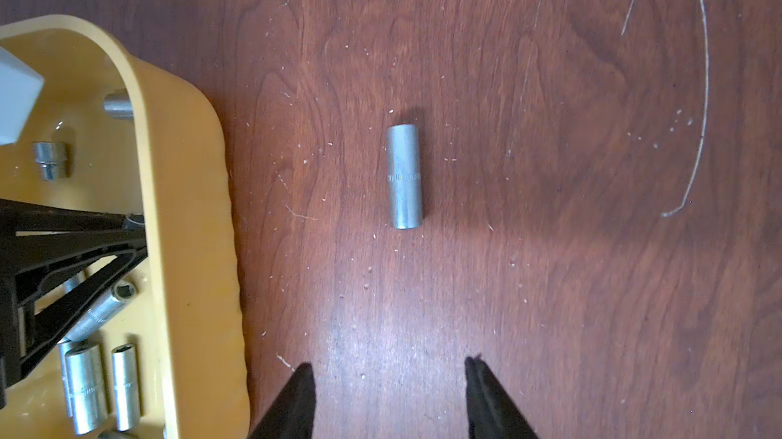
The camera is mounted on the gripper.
Say how far the tool tip is from the loose socket. In centimetres, please. Roughly is fine. Answer: 9
